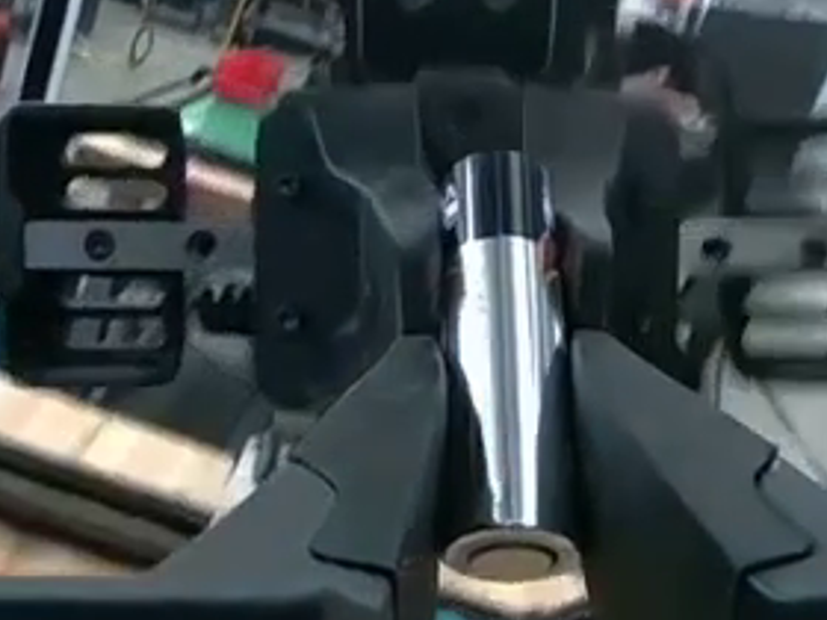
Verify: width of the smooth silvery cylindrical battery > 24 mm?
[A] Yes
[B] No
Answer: [B] No
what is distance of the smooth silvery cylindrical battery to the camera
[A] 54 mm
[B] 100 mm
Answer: [B] 100 mm
